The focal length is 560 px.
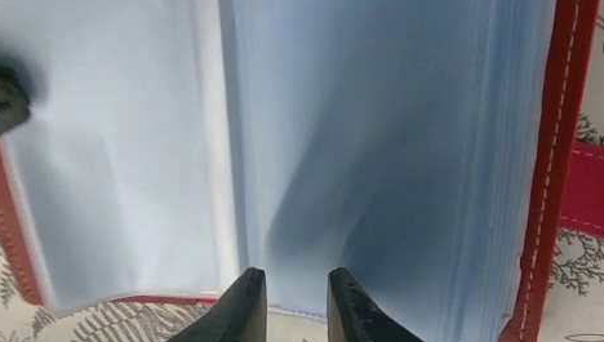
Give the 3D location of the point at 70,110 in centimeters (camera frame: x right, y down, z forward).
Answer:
(-6.2, -1.6, 15.0)

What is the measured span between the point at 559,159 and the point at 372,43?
0.05 m

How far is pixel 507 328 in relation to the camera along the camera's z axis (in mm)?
139

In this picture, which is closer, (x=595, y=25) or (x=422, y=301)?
(x=595, y=25)

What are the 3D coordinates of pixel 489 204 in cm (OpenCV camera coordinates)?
(4.3, 0.8, 12.9)

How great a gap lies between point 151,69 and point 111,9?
0.055 feet

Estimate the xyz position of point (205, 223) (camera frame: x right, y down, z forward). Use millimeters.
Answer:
(-28, 16, 162)

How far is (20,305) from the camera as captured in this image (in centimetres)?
22.5

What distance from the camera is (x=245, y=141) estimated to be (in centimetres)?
14.9

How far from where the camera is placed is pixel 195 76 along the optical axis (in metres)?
0.14

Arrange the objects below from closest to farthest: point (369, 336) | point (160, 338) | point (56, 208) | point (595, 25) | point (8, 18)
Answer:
point (369, 336) < point (595, 25) < point (8, 18) < point (56, 208) < point (160, 338)

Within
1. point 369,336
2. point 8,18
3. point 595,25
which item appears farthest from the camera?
point 8,18

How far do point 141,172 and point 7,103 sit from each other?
3.8 cm

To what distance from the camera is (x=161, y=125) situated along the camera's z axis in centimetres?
15.2

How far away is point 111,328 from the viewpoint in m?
0.21

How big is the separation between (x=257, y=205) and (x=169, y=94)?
38 mm

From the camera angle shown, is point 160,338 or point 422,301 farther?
point 160,338

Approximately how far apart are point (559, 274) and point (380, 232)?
0.05 metres

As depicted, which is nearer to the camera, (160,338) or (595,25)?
(595,25)

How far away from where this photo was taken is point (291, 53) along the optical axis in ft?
0.45

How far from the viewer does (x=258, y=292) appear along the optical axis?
0.406 feet

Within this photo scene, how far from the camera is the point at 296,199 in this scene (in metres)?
0.15

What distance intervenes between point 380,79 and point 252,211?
2.05 inches
